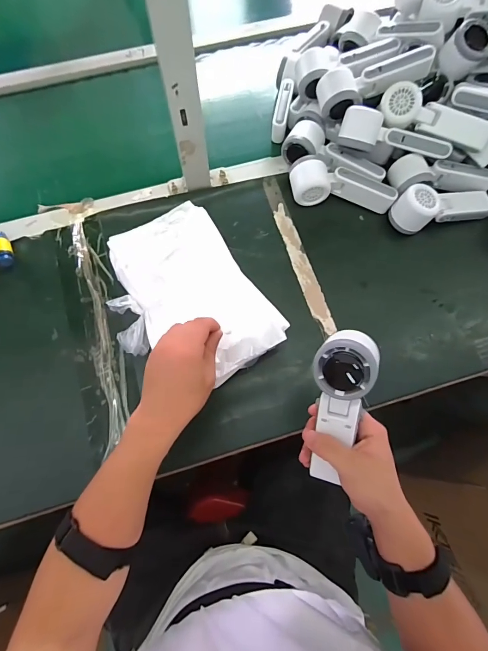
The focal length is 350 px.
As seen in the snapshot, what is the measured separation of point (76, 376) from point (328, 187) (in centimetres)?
46.7

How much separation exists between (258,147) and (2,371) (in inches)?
21.97

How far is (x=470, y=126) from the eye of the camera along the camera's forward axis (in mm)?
530

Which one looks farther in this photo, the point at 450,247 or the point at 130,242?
the point at 450,247

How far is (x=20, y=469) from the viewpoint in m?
0.455

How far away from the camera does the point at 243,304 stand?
48.3cm

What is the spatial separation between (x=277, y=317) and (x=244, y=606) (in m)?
0.352

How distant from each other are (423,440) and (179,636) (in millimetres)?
953

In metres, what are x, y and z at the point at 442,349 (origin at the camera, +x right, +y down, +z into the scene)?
(0.284, 0.034, 0.508)

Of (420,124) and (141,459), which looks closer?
(141,459)

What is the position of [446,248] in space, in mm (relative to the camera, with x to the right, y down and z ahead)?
(330, -126, 579)

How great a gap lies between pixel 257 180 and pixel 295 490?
1.734ft

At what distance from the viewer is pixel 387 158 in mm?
604

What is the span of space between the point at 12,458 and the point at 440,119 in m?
0.774

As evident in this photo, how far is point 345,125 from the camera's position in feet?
1.810

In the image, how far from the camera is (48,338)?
0.513 m

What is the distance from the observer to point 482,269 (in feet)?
1.858

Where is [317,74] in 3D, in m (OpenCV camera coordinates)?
(0.116, -0.394, 0.561)

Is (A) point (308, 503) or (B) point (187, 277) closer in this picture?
(B) point (187, 277)

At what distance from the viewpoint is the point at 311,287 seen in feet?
1.769

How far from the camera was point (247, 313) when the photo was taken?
18.80 inches

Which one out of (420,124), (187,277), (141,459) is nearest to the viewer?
(141,459)

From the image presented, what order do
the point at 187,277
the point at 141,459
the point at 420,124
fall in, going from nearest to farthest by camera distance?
1. the point at 141,459
2. the point at 187,277
3. the point at 420,124
